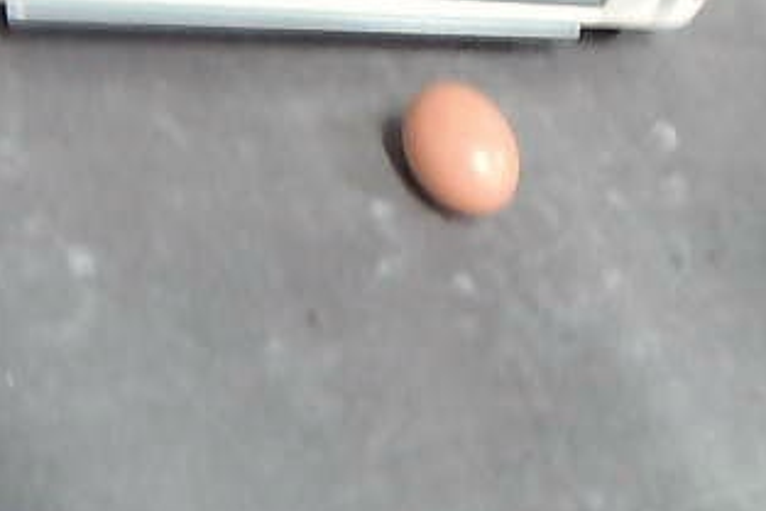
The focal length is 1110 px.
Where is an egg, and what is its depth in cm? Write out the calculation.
Location: (461, 147)
Opposite edges: (409, 101), (510, 201)
Apparent span = sqrt((510 - 409)**2 + (201 - 101)**2) = 142 px
Real span ~ 5.8 cm
Depth = focal length * real span / apparent span = 1110 * 5.8 / 142 = 45.3 cm
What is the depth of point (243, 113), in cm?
44.8
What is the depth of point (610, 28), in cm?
60.5
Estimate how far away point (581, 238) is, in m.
0.500
